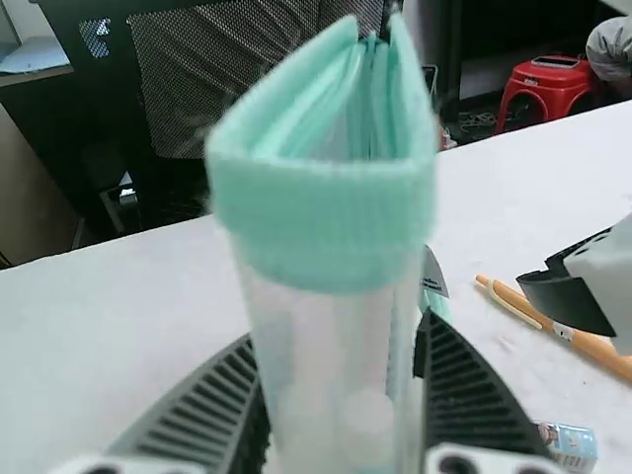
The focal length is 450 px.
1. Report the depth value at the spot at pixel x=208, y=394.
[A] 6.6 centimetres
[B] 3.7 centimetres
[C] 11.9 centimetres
C
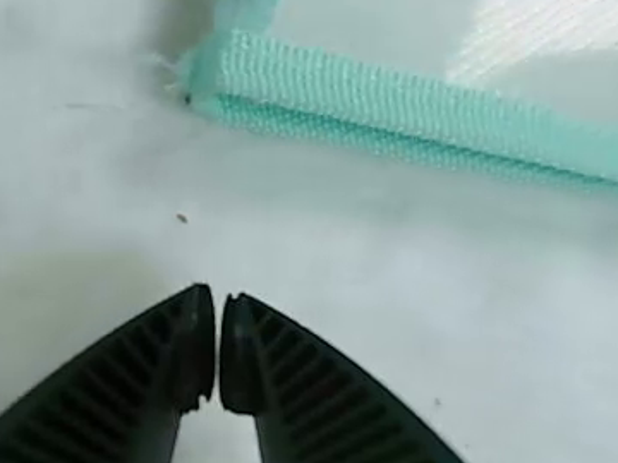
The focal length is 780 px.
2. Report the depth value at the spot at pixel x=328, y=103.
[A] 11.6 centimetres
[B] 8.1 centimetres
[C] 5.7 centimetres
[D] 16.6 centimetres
D
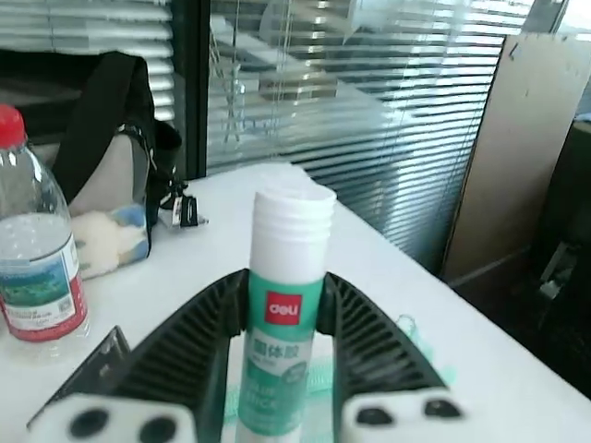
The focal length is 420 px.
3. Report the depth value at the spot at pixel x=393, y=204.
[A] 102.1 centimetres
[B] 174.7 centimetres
A
